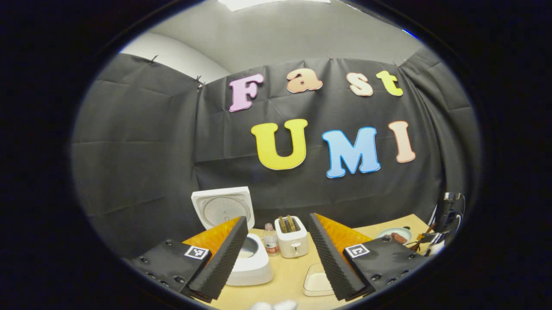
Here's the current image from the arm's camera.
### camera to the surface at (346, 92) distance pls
Approx. 74.4 centimeters

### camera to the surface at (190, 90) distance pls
Approx. 92.3 centimeters

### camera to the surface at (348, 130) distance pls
Approx. 75.2 centimeters

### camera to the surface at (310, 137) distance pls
Approx. 81.1 centimeters

